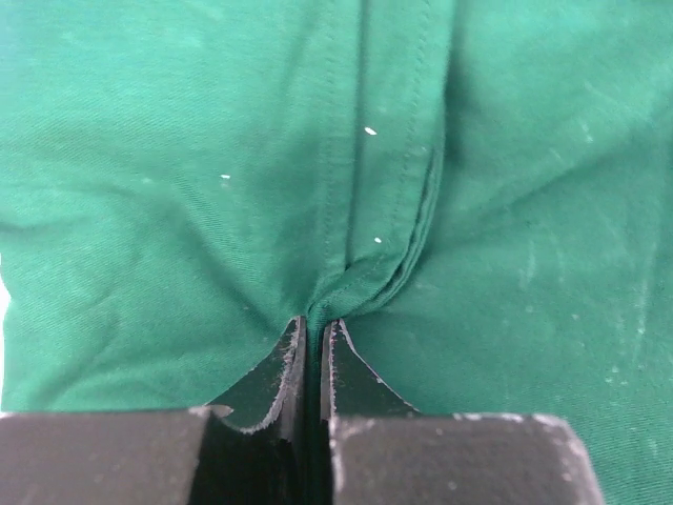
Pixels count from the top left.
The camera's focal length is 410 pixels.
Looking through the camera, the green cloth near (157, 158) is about 14 cm away.
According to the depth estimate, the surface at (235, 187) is 14 cm from the camera.
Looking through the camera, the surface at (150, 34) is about 15 cm away.
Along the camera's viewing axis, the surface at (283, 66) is 14 cm out.
